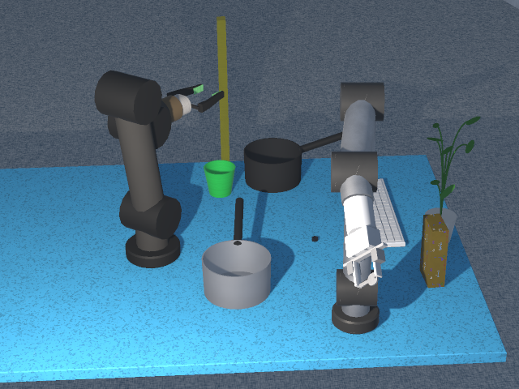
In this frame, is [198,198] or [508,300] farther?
[508,300]

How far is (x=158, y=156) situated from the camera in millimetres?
5079

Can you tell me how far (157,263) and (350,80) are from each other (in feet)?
10.689

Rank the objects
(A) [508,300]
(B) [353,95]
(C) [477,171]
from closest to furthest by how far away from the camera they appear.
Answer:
1. (B) [353,95]
2. (A) [508,300]
3. (C) [477,171]

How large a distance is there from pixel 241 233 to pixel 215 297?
0.658 ft

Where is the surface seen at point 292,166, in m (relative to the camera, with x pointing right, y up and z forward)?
(0.094, 0.080, 3.097)

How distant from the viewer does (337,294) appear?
8.136ft

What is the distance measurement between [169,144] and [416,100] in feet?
4.400

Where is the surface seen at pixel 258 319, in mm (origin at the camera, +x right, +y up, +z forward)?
(-3, -299, 2574)

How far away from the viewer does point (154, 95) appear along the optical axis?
8.384 ft

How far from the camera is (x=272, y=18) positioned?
670.8 cm

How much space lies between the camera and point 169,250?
2.783 metres

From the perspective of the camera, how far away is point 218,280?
2.583 metres

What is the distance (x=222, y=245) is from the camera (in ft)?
8.882

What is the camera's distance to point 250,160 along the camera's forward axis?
10.169 feet

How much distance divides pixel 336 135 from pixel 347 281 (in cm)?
79.5

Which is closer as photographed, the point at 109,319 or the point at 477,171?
the point at 109,319
